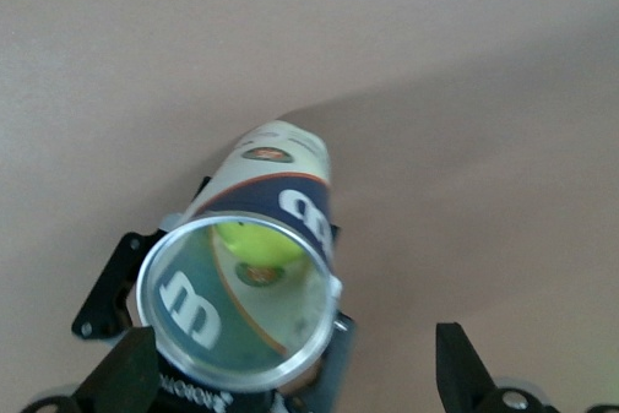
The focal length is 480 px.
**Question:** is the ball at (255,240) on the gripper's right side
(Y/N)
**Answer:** N

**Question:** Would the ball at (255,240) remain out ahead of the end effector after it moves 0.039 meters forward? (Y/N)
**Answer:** Y

